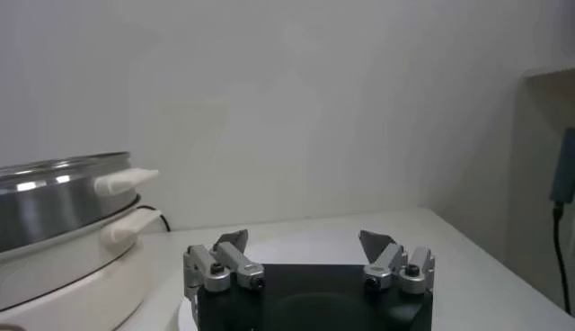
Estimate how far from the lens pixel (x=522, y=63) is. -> 63.8 cm
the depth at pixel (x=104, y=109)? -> 70.6 cm
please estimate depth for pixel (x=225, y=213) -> 73.3 cm
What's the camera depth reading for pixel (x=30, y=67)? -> 70.2 cm
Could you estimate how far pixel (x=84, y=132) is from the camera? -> 72.0 cm
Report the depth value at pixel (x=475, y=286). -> 38.2 cm
